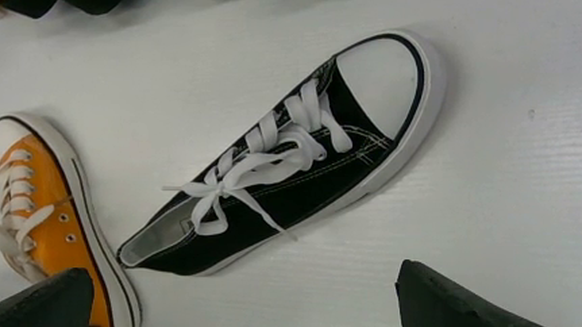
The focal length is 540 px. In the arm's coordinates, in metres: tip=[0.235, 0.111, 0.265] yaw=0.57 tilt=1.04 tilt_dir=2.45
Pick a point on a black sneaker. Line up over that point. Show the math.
Black sneaker: at (354, 122)
Spot straight below the gripper: (420, 261)
Gap right in the picture: about -0.028 m
Gap up in the picture: about 0.089 m
Picture right, in the arm's axes = (cos(yaw), sin(yaw)) = (cos(0.57), sin(0.57)) = (0.842, 0.540)
Picture up, in the arm's axes = (-sin(yaw), cos(yaw)) = (-0.540, 0.842)
Move = gap right * picture right + gap up * picture up = -0.028 * (0.842, 0.540) + 0.089 * (-0.540, 0.842) = (-0.072, 0.060) m
Target = tip + move = (0.235, 0.111) + (-0.072, 0.060) = (0.163, 0.171) m
Distance to move = sqrt((-0.072)^2 + 0.060^2) = 0.094 m
Lined up to begin with (within 0.02 m)? 0.094 >= 0.02, so no
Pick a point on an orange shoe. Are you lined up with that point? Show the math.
Orange shoe: at (47, 233)
Spot straight below the gripper: (420, 261)
Gap right in the picture: about -0.307 m
Gap up in the picture: about 0.026 m
Picture right, in the arm's axes = (cos(yaw), sin(yaw)) = (cos(0.57), sin(0.57)) = (0.842, 0.540)
Picture up, in the arm's axes = (-sin(yaw), cos(yaw)) = (-0.540, 0.842)
Move = gap right * picture right + gap up * picture up = -0.307 * (0.842, 0.540) + 0.026 * (-0.540, 0.842) = (-0.273, -0.144) m
Target = tip + move = (0.235, 0.111) + (-0.273, -0.144) = (-0.038, -0.033) m
Distance to move = sqrt((-0.273)^2 + (-0.144)^2) = 0.309 m
Lined up (within 0.02 m)? 0.309 >= 0.02, so no
